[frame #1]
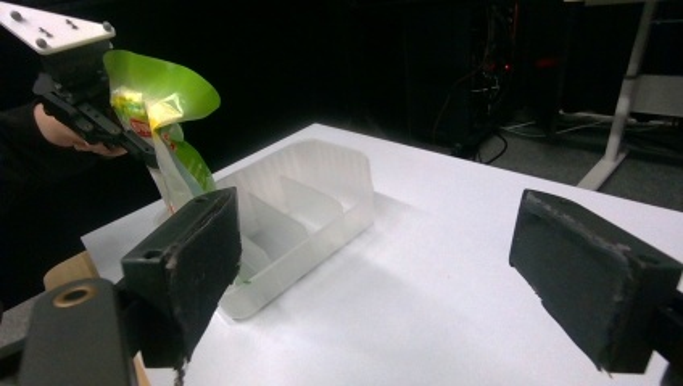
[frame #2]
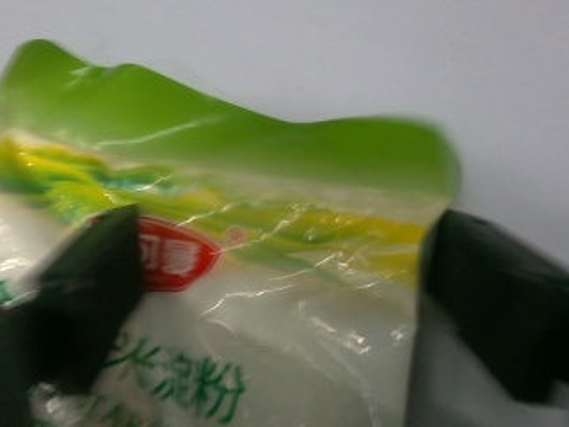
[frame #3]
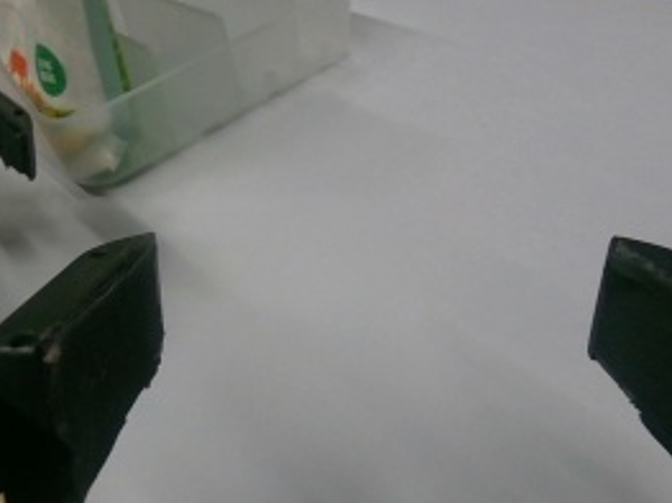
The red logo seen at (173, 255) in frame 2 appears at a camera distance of 8.2 cm.
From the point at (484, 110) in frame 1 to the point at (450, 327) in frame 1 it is 185.2 cm.
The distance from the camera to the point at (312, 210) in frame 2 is 8.6 cm.
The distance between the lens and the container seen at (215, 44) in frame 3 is 32.4 cm.
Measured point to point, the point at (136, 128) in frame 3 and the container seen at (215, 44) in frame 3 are 7.4 cm apart.
